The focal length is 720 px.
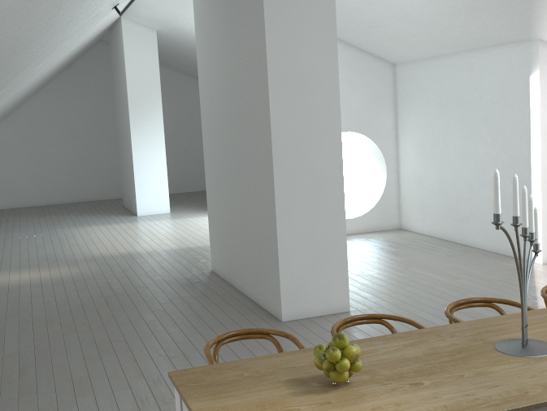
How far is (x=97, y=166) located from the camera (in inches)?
741

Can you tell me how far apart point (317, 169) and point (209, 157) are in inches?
95.2

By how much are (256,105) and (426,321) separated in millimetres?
2563

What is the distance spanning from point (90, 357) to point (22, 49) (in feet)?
8.72

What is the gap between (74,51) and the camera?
13.7 meters

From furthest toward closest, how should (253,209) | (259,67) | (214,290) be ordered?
(214,290) → (253,209) → (259,67)

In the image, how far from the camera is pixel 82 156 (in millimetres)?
18653

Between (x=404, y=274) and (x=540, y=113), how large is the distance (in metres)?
2.43

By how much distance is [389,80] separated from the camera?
37.3 ft

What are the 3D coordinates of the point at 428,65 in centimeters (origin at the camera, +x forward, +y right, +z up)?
(1045, 225, 202)

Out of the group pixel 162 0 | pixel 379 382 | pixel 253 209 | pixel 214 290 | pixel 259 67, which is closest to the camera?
pixel 379 382

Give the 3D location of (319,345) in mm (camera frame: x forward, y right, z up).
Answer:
(3064, 196, -593)

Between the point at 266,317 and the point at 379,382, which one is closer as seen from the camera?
the point at 379,382

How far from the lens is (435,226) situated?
10.7 metres

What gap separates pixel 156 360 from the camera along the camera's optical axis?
588cm

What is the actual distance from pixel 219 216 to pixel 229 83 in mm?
1719

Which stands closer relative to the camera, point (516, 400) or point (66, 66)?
point (516, 400)

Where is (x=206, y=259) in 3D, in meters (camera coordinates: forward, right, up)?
(10.06, -0.94, -0.75)

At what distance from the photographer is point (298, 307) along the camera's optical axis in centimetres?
684

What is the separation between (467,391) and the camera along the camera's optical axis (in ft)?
9.40

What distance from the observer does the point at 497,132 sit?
29.9ft

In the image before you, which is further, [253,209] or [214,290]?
[214,290]

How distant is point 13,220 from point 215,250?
326 inches
